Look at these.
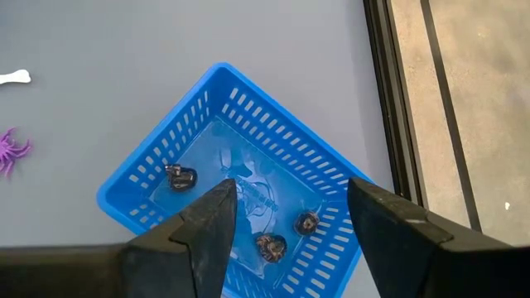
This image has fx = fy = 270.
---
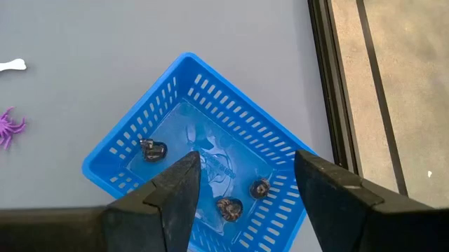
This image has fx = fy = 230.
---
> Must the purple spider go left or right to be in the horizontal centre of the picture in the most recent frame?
right
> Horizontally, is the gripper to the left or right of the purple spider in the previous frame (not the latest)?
right
